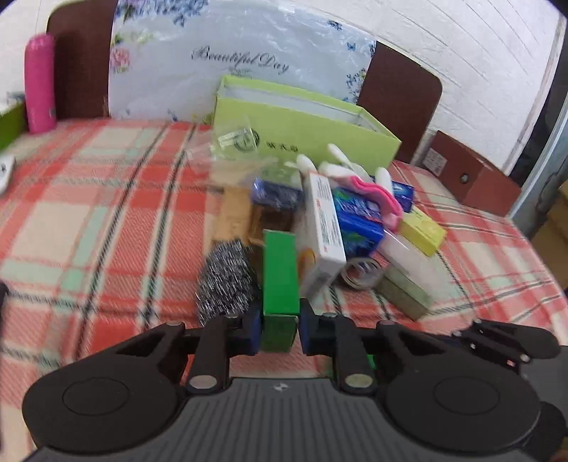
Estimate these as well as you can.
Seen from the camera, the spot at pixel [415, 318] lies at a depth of 228 mm.
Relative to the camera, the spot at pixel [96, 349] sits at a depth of 135 mm.
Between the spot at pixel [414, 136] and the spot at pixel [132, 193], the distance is 599 mm.
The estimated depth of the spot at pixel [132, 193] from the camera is 254 mm.
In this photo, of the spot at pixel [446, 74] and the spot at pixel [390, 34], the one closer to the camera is the spot at pixel [390, 34].
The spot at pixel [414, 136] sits 543 mm from the camera.
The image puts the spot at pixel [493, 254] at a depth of 400 mm.
